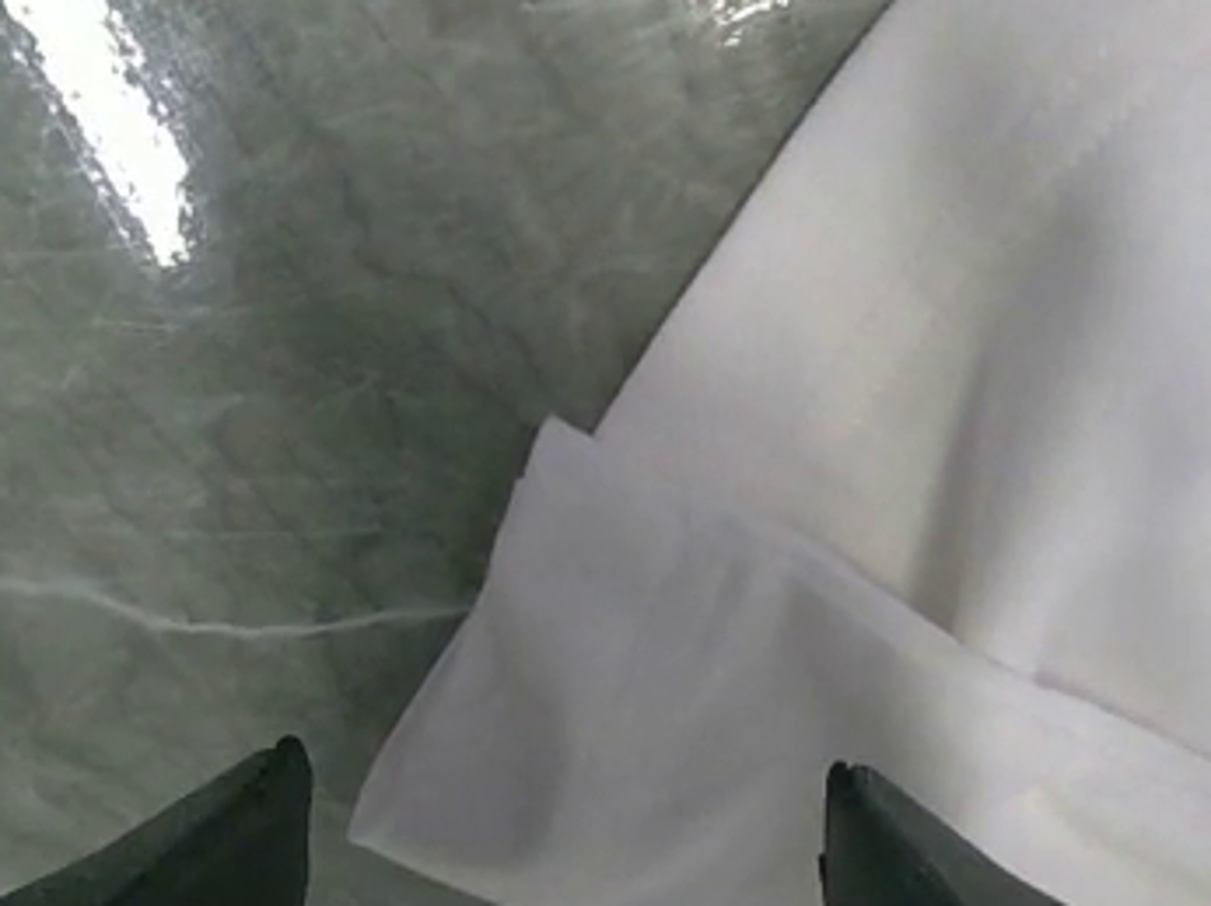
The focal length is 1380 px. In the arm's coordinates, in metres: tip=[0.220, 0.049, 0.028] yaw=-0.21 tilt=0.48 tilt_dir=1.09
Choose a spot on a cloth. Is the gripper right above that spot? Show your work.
Cloth: at (1177, 442)
Going straight down, the gripper lands at: (546, 693)
Error right in the picture ~ 0.075 m
Error up in the picture ~ 0.031 m
Picture right, in the arm's axes = (cos(yaw), sin(yaw)) = (cos(-0.21), sin(-0.21)) = (0.978, -0.208)
Picture up, in the arm's axes = (-sin(yaw), cos(yaw)) = (0.208, 0.978)
Move = error right * picture right + error up * picture up = 0.075 * (0.978, -0.208) + 0.031 * (0.208, 0.978) = (0.080, 0.015) m
Target = tip + move = (0.220, 0.049) + (0.080, 0.015) = (0.300, 0.064) m
Distance to move = sqrt(0.080**2 + 0.015**2) = 0.081 m
Lined up (within 0.02 m)? 0.081 >= 0.02, so no
